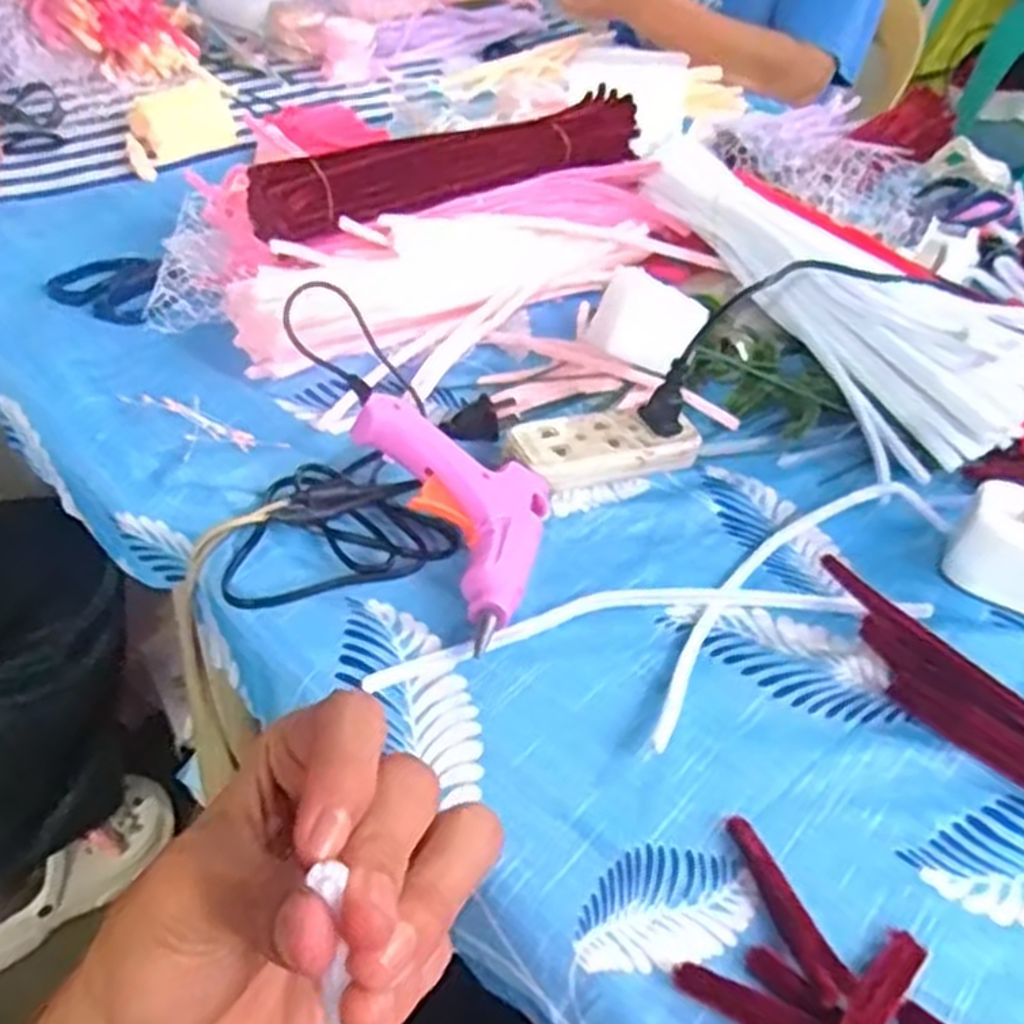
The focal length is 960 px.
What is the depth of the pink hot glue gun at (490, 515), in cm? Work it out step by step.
Edges: (371, 393), (512, 617)
Physical size ≈ 13.1 cm
Size in pixels = sqrt((512 - 371)^2 + (617 - 393)^2) = 265 px
Distance from the camera = focal length * physical size / size in pixels = 960 * 13.1 / 265 = 47.5 cm
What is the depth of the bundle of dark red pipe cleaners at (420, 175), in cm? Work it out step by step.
Edges: (247, 211), (638, 128)
Physical size ≈ 27.4 cm
Size in pixels = sqrt((638 - 247)^2 + (211 - 128)^2) = 400 px
Distance from the camera = focal length * physical size / size in pixels = 960 * 27.4 / 400 = 65.8 cm
